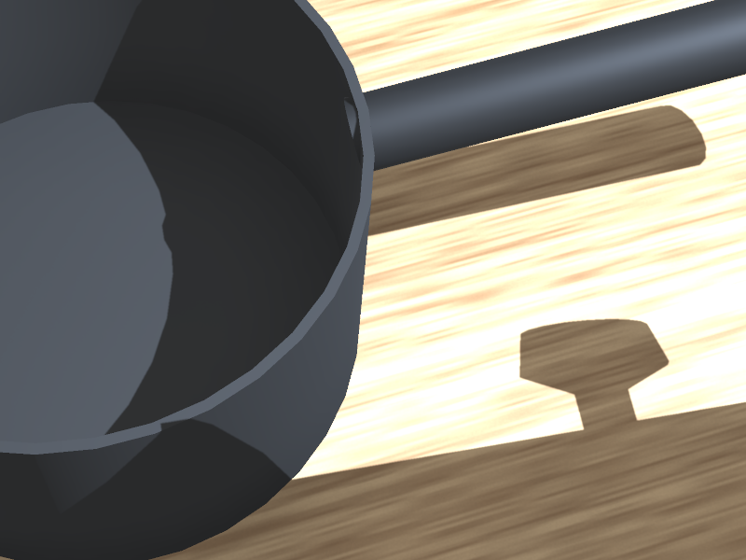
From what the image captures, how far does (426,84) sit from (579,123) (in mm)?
124

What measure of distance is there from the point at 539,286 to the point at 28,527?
18.1 cm

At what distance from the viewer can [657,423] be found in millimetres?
528

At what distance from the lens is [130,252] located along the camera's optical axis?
0.547 metres

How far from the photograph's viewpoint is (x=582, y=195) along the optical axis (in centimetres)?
56.6

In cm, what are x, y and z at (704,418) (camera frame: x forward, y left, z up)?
(52.9, -10.3, -4.3)

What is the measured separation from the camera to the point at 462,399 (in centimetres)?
53.0

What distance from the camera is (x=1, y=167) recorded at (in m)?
0.561

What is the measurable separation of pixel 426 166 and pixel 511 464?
4.28 inches

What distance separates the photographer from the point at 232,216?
1.819 ft

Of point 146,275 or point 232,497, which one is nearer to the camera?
point 232,497

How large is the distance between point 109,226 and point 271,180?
0.180ft

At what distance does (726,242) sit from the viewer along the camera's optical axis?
55.9 centimetres

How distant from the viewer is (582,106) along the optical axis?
0.467 m

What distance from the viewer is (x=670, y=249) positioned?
55.7cm

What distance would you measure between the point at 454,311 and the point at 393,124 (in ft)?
0.319

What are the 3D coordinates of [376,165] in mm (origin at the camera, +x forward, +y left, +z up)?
(472, -1, 32)

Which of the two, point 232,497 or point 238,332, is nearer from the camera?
point 232,497

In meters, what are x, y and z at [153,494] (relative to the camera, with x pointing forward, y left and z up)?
(0.457, 0.059, -0.057)

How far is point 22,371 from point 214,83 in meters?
0.110

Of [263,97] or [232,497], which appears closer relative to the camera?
[232,497]
